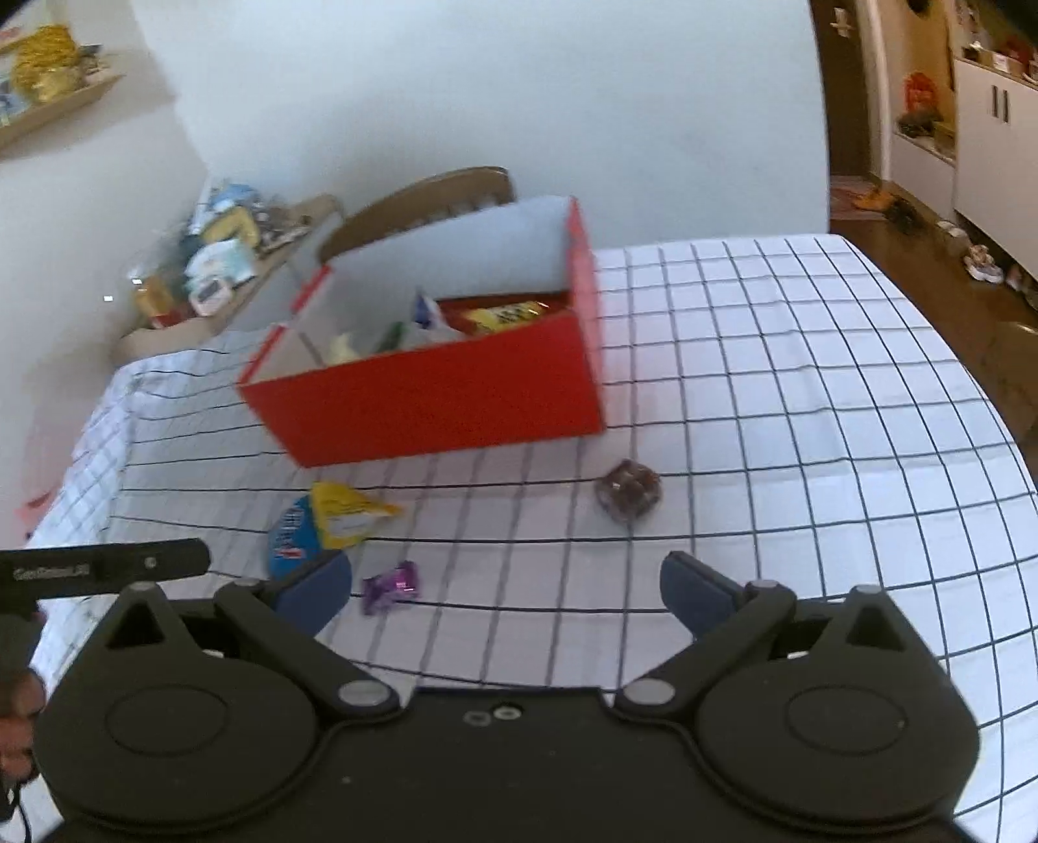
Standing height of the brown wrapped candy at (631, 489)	2.5 cm
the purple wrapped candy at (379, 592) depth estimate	30.0 cm
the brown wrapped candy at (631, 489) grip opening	3.7 cm
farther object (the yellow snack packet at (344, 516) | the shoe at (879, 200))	the shoe
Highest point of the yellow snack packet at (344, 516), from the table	4.8 cm
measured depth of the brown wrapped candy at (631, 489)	27.6 cm
